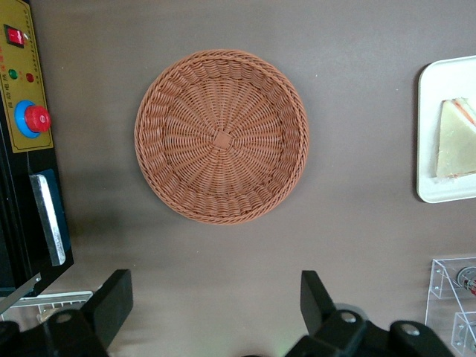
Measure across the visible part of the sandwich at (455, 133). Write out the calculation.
True size ~ 14.8 cm
Edge pixels: (455, 99), (455, 177)
Apparent size = 177 - 99 = 78 px
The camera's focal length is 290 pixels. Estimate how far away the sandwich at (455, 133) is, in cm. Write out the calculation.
Depth = focal length * true size / apparent size = 290 * 14.8 / 78 = 55.0 cm
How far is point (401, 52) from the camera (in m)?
0.505
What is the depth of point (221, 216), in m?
0.520
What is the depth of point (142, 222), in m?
0.575
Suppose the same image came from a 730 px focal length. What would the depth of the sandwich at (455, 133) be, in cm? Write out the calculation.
Depth = focal length * true size / apparent size = 730 * 14.8 / 78 = 138.5 cm
